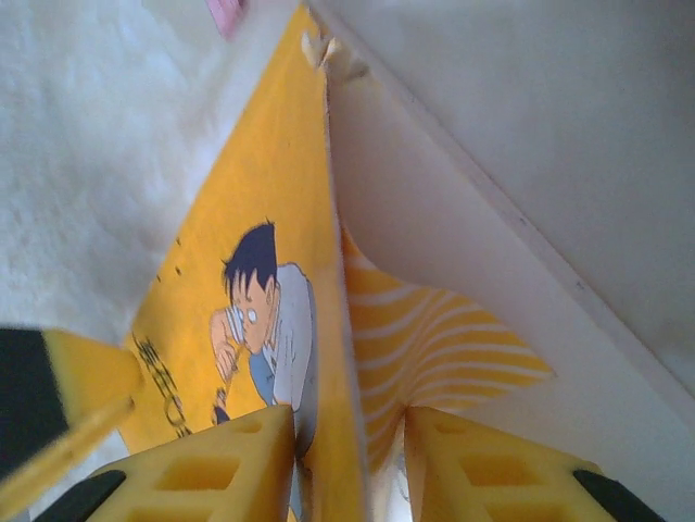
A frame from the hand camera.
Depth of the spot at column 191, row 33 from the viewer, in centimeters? 15.8 centimeters
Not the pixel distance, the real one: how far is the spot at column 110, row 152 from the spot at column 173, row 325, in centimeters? 9.5 centimeters
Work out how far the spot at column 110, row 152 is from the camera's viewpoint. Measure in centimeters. 20.7 centimeters
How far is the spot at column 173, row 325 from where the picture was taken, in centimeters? 17.9 centimeters
